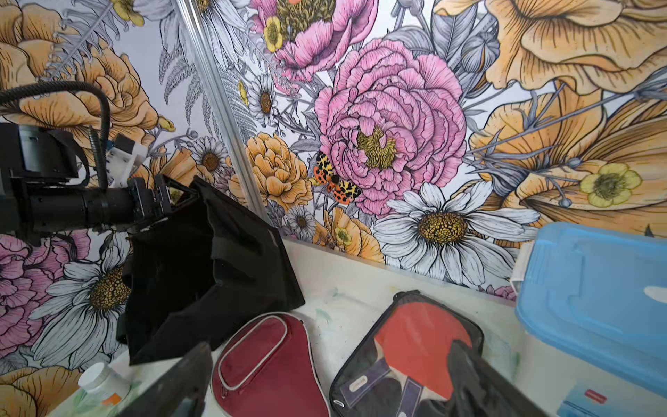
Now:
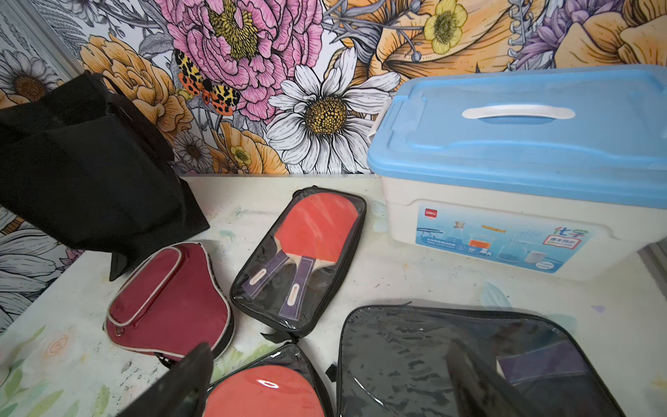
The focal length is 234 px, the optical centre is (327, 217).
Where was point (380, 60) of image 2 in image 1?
[519, 197]
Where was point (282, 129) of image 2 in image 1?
[392, 227]
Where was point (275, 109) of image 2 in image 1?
[390, 210]
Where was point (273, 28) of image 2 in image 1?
[412, 153]
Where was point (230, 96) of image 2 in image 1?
[352, 191]
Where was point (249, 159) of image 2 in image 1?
[349, 241]
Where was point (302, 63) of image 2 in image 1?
[431, 182]
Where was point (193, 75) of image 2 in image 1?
[326, 170]
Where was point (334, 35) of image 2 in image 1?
[472, 169]
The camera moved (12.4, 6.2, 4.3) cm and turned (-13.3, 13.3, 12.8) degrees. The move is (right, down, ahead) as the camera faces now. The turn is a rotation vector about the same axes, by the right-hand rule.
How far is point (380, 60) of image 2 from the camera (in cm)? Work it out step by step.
In image 1: (519, 197)
Lens distortion: small, but non-square pixels can throw off triangulation
Depth by eye ≈ 42.9 cm
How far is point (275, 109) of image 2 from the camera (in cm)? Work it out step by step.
In image 1: (390, 210)
Lens distortion: small, but non-square pixels can throw off triangulation
Depth by eye ≈ 55.6 cm
